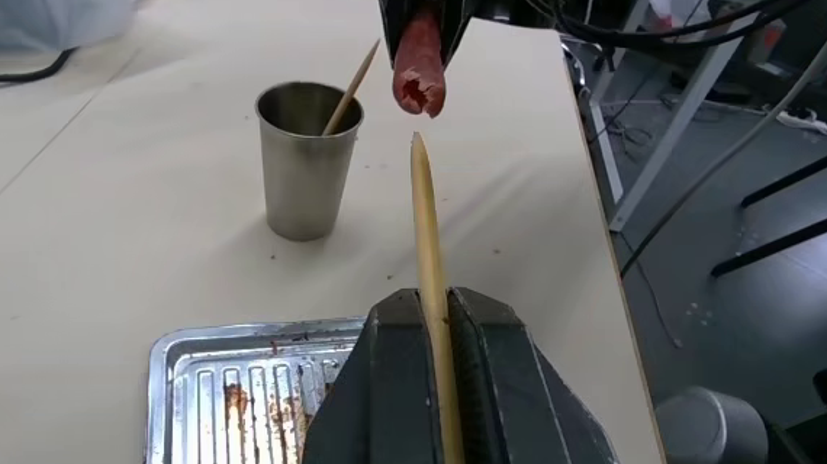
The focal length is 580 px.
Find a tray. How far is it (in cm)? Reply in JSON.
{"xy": [237, 392], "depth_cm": 27.6}
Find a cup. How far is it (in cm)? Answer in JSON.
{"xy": [303, 160], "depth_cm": 31.8}
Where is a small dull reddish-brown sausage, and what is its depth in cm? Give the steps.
Position in the image: (417, 64)
Endpoints: (395, 60), (440, 60)
Span in pixels = 440 − 395 = 45 px
Physical span ≈ 1.2 cm
Distance = focal length × physical span ÷ span in pixels = 580 × 1.2 ÷ 45 = 15.5 cm
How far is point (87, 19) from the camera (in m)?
0.485
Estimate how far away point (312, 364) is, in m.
0.294
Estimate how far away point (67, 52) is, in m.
0.490
